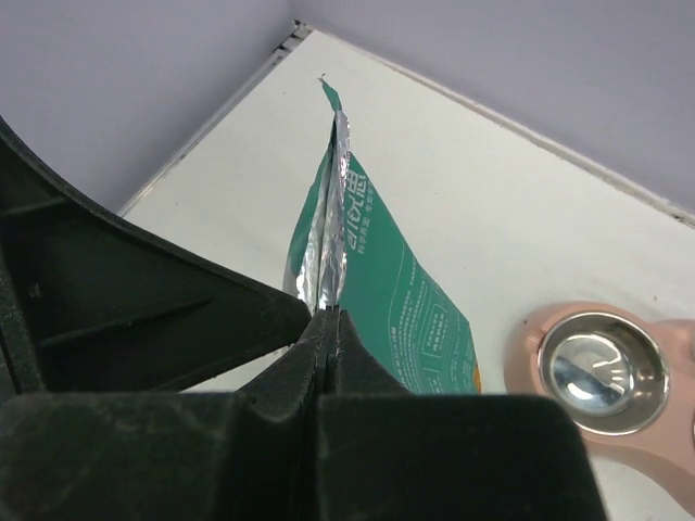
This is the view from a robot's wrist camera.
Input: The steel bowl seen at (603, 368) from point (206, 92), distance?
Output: They're about 25.9 in apart.
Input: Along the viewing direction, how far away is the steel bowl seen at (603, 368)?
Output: Estimated at 17.3 in.
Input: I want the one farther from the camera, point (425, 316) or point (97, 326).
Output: The more distant is point (425, 316).
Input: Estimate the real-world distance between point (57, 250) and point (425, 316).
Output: Approximately 6.9 in.
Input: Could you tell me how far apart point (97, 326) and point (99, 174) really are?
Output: Best guess: 22.5 in.
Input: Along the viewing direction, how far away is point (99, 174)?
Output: Its depth is about 23.4 in.
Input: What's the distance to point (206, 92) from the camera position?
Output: I'd estimate 26.2 in.
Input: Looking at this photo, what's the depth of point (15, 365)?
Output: The camera is 4.0 in from point (15, 365).
